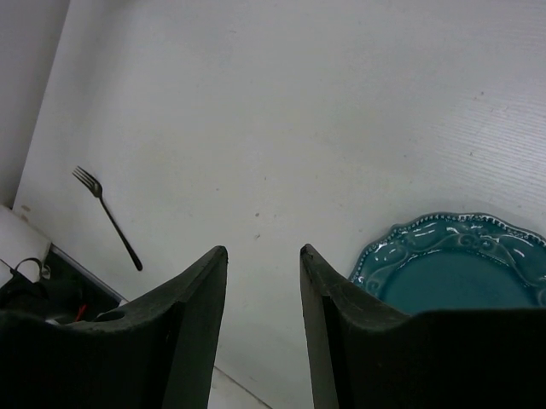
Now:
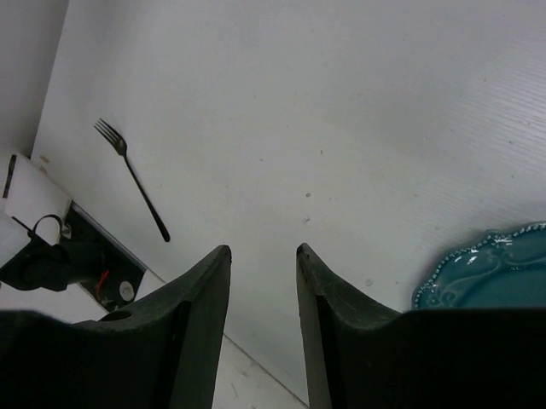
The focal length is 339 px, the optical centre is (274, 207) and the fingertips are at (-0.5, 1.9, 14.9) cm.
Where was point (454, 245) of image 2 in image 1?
[371, 241]
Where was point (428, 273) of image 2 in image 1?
[355, 266]
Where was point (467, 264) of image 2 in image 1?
[383, 255]
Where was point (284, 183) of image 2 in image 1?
[237, 207]
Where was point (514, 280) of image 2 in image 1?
[420, 265]
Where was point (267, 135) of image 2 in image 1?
[222, 167]
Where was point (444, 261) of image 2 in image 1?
[364, 255]
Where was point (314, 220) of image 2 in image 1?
[263, 236]
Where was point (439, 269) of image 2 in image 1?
[362, 262]
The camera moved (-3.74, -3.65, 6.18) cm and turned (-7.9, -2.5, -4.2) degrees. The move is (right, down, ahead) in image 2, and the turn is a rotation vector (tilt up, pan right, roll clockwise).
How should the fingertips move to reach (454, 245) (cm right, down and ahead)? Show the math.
Same point in image 1: (371, 241)
Lens distortion: small
With the camera's turn undone = (371, 241) rotated by (7.9, 2.5, 4.2) degrees = (386, 202)
Parallax in x = 386 - 454 = -68 px
Pixels from centre = 386 - 274 = 112 px
Depth = (focal length × move right - pixels from centre × move ahead) / parallax = (339 × (-3.74) - 112 × 6.18) / (-68) = (-1267.86 - 692.16) / (-68) = -1960.02 / (-68) = 28.8 cm
Right of the camera = (x - centre x) × depth / focal length = (454 - 274) × 28.8 / 339 = 15.3 cm
Down from the camera = (y - centre y) × depth / focal length = (245 - 207) × 28.8 / 339 = 3.2 cm
From the fingertips = (right, down, depth) - fingertips = (15.3, 3.2, 28.8) - (-0.5, 1.9, 14.9) = (15.8, 1.3, 13.9) cm
Would the fingertips close on that exact spot? no
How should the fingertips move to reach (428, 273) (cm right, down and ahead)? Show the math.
Same point in image 1: (355, 266)
Lens distortion: small
With the camera's turn undone = (355, 266) rotated by (7.9, 2.5, 4.2) degrees = (367, 225)
Parallax in x = 367 - 428 = -61 px
Pixels from centre = 367 - 274 = 93 px
Depth = (focal length × move right - pixels from centre × move ahead) / parallax = (339 × (-3.74) - 93 × 6.18) / (-61) = (-1267.86 - 574.74) / (-61) = -1842.6 / (-61) = 30.2 cm
Right of the camera ≈ 13.9 cm
Down from the camera ≈ 6.0 cm
From the fingertips = (right, down, depth) - fingertips = (13.9, 6.0, 30.2) - (-0.5, 1.9, 14.9) = (14.4, 4.1, 15.3) cm
Would the fingertips close on that exact spot? no
